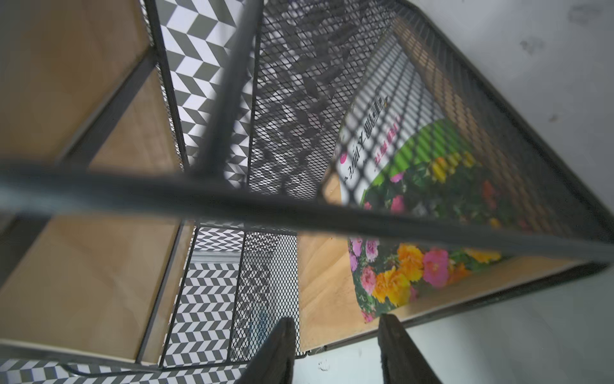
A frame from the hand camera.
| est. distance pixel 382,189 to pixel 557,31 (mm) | 81 |
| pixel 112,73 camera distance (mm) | 113 |
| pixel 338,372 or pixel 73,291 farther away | pixel 338,372 |
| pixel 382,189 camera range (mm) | 120 |
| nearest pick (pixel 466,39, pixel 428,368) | pixel 428,368 |
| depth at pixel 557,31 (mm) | 73 |
